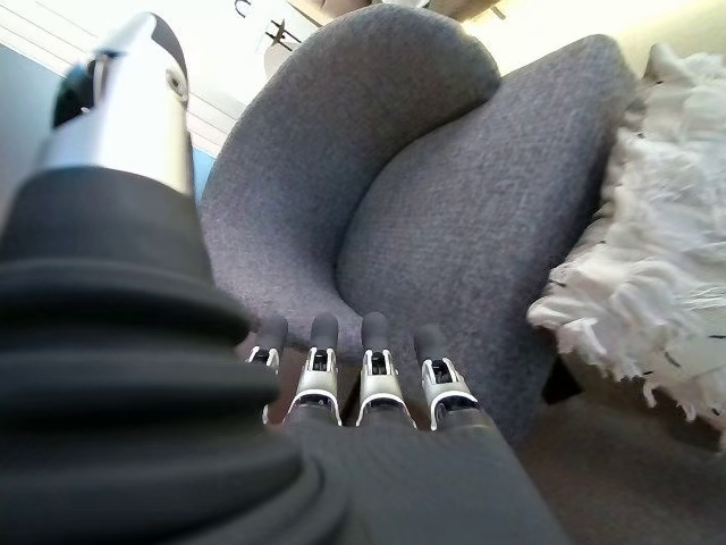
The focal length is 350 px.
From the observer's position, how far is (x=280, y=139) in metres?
0.949

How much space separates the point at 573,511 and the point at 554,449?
95 millimetres

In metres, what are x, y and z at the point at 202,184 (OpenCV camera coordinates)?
(-0.388, -0.203, 1.019)

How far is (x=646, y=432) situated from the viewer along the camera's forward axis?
57.5 centimetres

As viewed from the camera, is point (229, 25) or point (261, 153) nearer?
point (261, 153)

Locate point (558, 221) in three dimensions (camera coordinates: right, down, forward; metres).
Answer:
(0.300, -0.045, 0.483)

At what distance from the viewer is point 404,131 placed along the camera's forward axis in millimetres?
862

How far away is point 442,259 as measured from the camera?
0.569 m

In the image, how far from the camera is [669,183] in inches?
15.57

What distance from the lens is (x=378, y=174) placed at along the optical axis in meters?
0.979

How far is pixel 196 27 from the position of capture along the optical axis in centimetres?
173.9

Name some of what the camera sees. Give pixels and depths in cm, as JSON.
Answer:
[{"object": "cushion", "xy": [646, 261], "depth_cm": 38.1}, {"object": "armchair", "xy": [454, 216], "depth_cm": 59.3}]

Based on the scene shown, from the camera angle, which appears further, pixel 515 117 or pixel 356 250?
pixel 356 250

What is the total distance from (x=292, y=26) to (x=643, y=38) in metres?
1.593

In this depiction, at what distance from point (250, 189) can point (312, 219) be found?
0.184 meters

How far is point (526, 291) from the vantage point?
46.1 centimetres

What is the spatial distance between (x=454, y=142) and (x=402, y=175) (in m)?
0.158
